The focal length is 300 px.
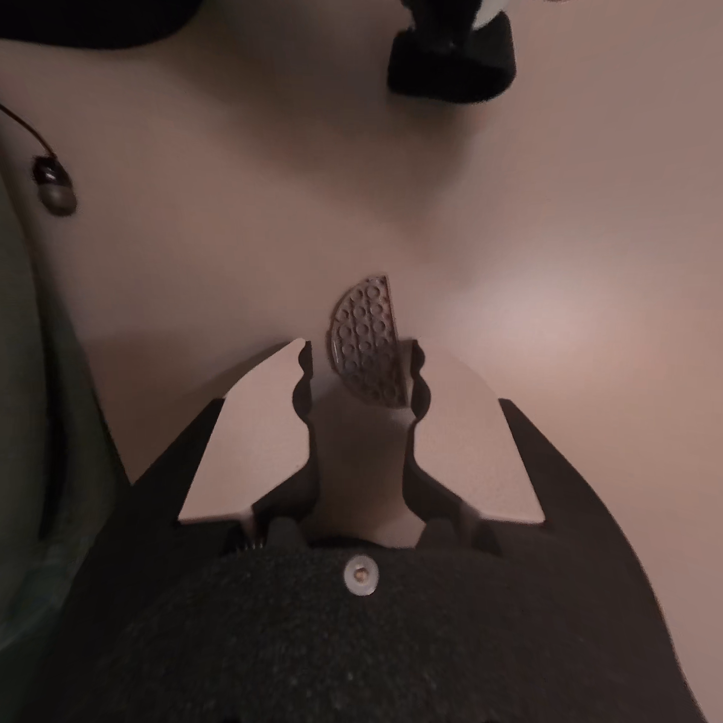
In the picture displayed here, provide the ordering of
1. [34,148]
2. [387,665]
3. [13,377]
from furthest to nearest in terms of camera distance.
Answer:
[34,148], [13,377], [387,665]

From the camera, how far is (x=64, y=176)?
13.4 cm

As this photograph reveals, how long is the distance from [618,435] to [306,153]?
0.677 feet

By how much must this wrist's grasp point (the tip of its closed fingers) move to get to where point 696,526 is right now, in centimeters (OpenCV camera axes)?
(17.3, 9.4, 1.3)

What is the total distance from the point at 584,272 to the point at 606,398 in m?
0.06

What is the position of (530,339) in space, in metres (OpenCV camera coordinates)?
(0.083, -0.011, 0.150)

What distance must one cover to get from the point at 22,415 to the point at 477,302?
193mm

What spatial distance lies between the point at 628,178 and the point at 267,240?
17.6cm

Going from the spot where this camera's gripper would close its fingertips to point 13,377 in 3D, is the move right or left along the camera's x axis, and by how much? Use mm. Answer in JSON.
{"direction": "left", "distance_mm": 128}

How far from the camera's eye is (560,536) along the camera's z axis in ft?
0.19

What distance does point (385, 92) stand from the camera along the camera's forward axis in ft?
0.46

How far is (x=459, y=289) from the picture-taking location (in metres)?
0.15

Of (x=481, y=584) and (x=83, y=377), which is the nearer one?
(x=481, y=584)

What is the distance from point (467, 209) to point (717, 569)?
22.6 centimetres

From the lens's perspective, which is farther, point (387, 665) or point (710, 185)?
point (710, 185)

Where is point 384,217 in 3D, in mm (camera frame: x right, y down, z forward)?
(11, -69, 145)

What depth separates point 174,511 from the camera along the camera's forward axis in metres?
0.06

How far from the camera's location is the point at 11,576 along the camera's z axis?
0.362 ft

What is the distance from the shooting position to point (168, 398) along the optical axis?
148 millimetres

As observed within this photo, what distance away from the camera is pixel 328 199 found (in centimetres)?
14.4

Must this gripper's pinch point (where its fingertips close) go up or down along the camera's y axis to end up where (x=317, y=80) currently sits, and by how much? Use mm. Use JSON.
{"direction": "up", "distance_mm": 121}

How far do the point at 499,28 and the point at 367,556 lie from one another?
0.16m

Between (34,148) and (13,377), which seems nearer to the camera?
(13,377)

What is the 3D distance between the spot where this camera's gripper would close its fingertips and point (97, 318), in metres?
0.13

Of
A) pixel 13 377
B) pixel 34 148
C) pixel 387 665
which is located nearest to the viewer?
pixel 387 665

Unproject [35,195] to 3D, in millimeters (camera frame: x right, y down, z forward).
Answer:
(-150, -77, 140)

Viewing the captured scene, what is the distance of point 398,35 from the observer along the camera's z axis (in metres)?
0.13
